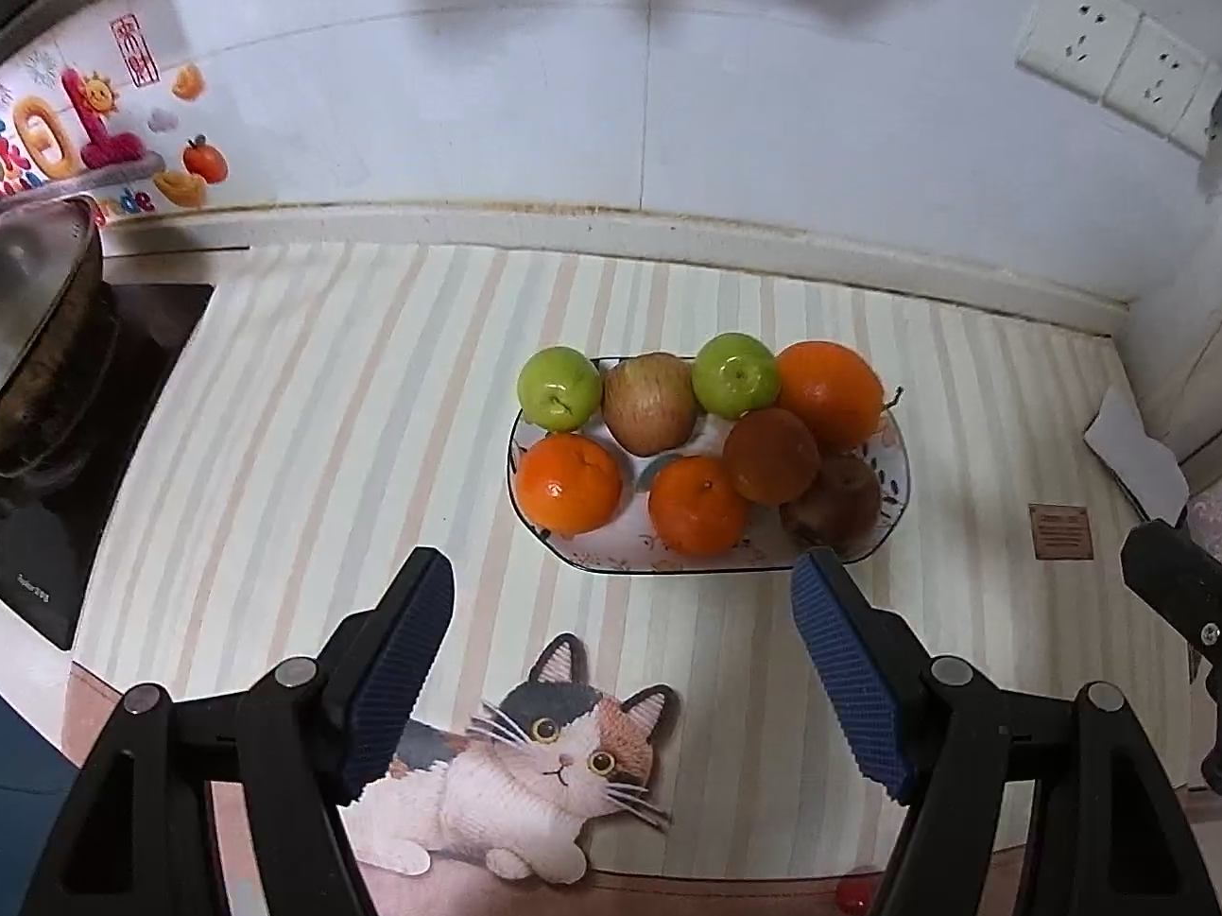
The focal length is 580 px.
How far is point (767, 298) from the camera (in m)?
0.490
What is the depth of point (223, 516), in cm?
37.4
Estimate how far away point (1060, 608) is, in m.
0.338
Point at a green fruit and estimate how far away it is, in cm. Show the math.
Location: (733, 366)
Endpoints: (693, 391), (774, 358)
Size in pixels = sqrt((774 - 693)^2 + (391 - 358)^2) = 87 px
Actual size: about 5.2 cm
Distance = focal length * actual size / size in pixels = 580 * 5.2 / 87 = 34.7 cm
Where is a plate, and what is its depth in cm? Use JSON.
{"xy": [623, 544], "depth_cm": 36.4}
